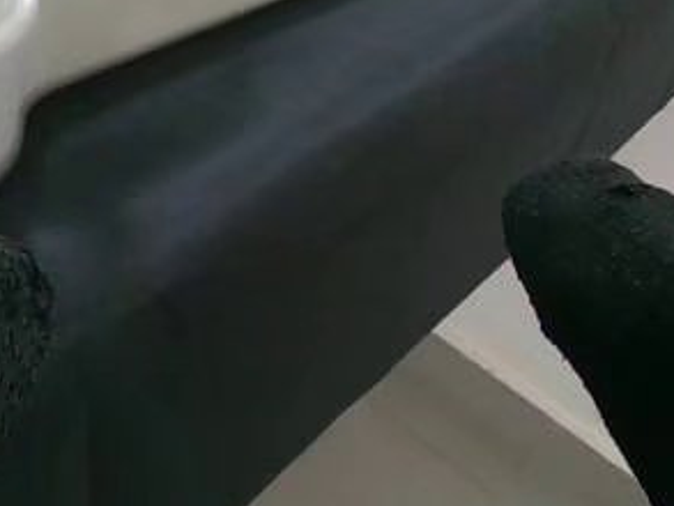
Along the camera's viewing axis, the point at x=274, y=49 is 0.261 metres out.
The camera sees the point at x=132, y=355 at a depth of 0.196 metres.
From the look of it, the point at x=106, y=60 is 0.239 metres from the camera.
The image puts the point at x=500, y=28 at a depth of 0.306 metres.
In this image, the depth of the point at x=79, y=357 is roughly 0.182 metres.
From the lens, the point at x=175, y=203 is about 0.209 metres away.
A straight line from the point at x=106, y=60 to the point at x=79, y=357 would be 0.092 metres long.
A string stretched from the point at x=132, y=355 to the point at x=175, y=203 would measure 0.036 metres.
